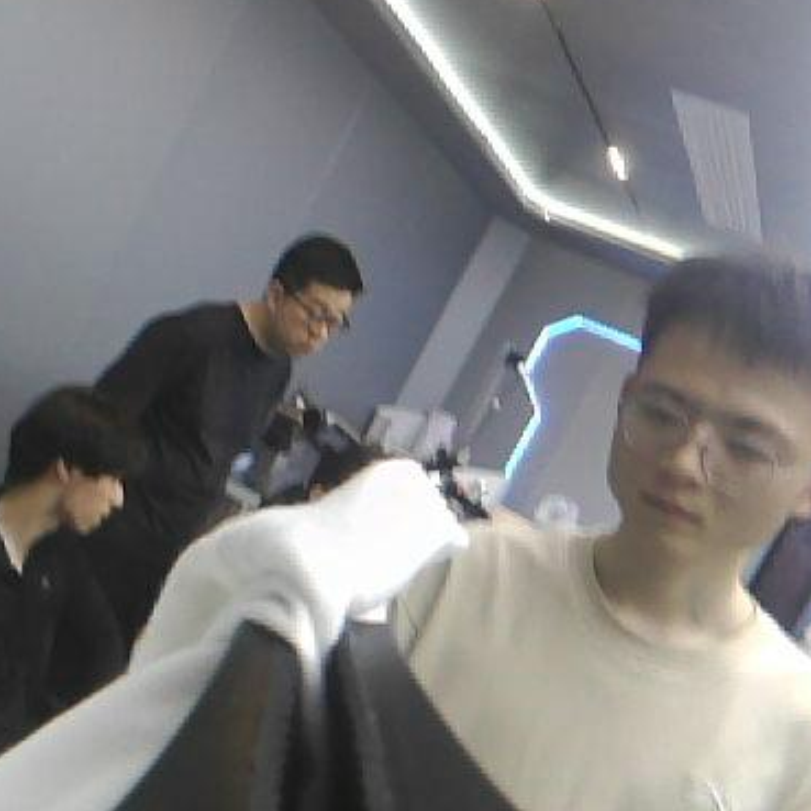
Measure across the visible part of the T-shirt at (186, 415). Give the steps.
True size ≈ 33.5 cm
Edges: (108, 369), (244, 449)
Size in pixels = √((244 - 108)² + (449 - 369)²) = 158 px
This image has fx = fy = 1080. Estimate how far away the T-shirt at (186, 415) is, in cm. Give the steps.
Distance = focal length · true size / size in pixels = 1080 · 33.5 / 158 = 229.0 cm
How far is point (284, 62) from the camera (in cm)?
368.4
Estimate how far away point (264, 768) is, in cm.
8.7
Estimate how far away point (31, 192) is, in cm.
297.1
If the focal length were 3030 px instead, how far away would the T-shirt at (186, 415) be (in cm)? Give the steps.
Distance = focal length · true size / size in pixels = 3030 · 33.5 / 158 = 642.4 cm
